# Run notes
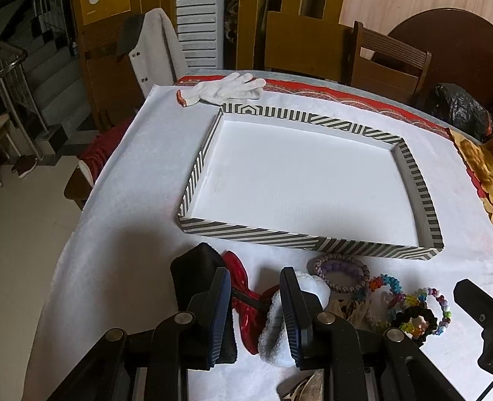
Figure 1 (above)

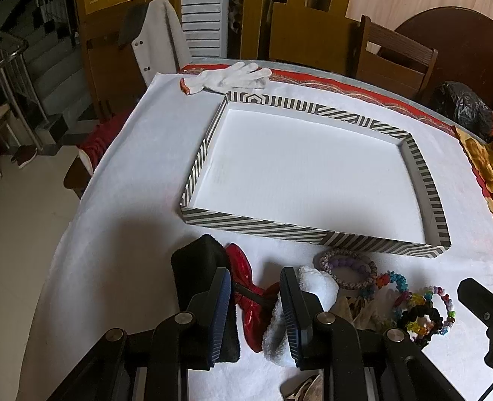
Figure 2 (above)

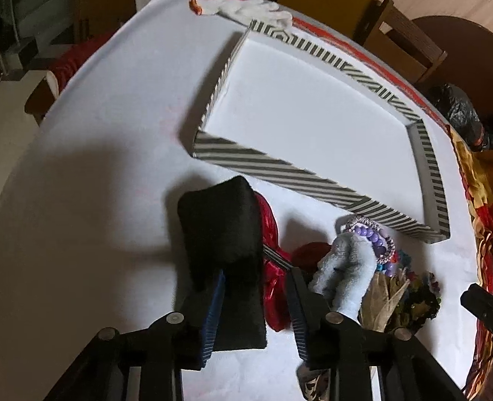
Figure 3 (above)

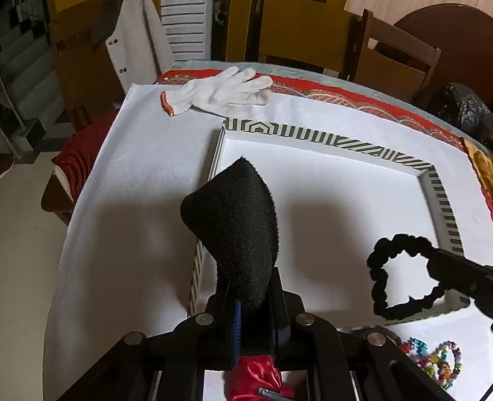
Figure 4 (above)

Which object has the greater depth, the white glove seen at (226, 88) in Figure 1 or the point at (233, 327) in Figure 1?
white glove seen at (226, 88) in Figure 1
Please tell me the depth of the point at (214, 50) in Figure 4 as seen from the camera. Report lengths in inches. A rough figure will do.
37
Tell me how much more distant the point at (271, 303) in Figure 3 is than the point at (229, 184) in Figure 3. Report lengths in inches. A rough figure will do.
1
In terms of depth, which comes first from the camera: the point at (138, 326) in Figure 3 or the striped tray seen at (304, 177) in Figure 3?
point at (138, 326) in Figure 3
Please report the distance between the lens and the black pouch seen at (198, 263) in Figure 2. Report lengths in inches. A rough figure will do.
7
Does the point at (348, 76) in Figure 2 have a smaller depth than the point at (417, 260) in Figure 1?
no
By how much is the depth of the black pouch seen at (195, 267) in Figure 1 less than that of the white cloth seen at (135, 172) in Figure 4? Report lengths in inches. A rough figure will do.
3
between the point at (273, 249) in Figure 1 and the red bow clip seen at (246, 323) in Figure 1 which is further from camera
point at (273, 249) in Figure 1
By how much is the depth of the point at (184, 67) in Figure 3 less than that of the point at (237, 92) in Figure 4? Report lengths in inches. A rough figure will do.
5
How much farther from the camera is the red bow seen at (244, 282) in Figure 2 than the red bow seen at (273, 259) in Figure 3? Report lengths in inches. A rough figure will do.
2
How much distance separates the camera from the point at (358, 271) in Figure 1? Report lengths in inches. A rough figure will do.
9
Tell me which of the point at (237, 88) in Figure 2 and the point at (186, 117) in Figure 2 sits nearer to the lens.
point at (186, 117) in Figure 2
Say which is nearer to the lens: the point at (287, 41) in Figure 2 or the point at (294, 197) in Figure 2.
point at (294, 197) in Figure 2
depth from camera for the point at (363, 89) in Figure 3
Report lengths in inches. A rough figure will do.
12
